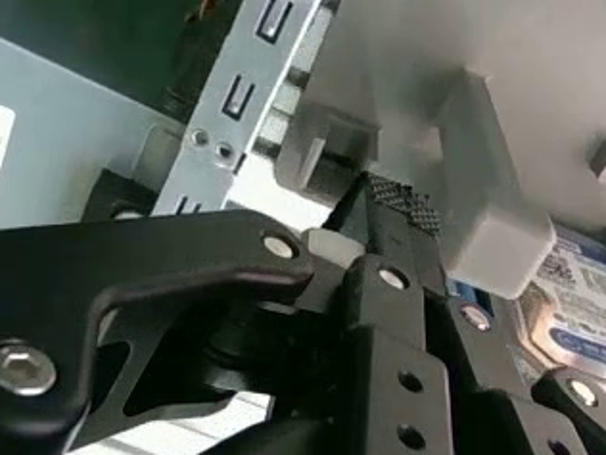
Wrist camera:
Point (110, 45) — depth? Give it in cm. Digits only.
23.0
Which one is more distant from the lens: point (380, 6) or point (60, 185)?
point (380, 6)
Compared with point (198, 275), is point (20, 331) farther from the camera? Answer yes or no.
No
